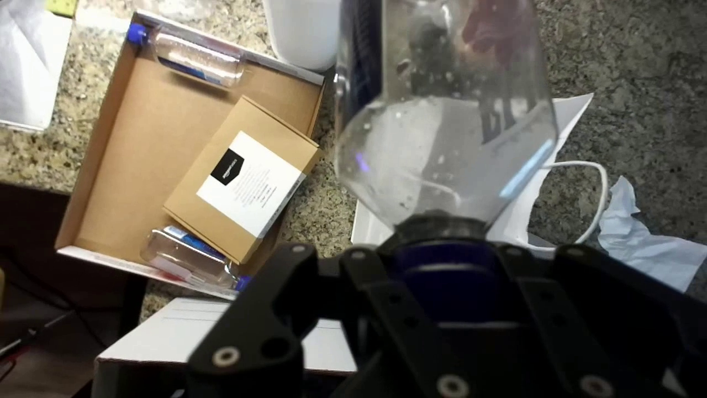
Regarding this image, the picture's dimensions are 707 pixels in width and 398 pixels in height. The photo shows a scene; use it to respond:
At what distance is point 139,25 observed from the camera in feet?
2.14

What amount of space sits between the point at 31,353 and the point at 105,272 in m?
0.37

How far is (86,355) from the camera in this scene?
1.45 meters

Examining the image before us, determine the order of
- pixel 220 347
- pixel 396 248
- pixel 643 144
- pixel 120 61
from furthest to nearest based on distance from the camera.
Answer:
pixel 643 144 > pixel 120 61 > pixel 396 248 > pixel 220 347

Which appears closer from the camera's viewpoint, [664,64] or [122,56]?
[122,56]

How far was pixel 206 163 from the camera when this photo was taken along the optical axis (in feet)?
2.19

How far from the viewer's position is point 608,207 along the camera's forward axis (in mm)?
673

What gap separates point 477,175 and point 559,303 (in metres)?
0.05

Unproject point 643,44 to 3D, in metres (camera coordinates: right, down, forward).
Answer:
(0.504, -0.272, 0.710)

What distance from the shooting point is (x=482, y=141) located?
0.443ft

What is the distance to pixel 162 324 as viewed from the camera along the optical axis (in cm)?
55.9

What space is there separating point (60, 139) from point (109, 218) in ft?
0.50

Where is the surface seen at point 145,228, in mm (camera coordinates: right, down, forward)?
(-358, 48, 688)

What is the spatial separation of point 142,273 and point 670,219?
906 millimetres

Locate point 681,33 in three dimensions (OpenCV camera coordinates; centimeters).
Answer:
(57.8, -29.6, 72.1)

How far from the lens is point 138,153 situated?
686mm

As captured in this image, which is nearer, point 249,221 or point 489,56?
point 489,56

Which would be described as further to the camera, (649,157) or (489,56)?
(649,157)

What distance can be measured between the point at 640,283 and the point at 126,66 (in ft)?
2.49

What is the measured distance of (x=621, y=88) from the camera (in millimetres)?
703

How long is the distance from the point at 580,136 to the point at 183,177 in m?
0.68

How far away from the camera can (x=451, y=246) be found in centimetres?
12.7

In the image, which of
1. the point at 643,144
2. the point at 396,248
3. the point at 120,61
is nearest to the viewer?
the point at 396,248
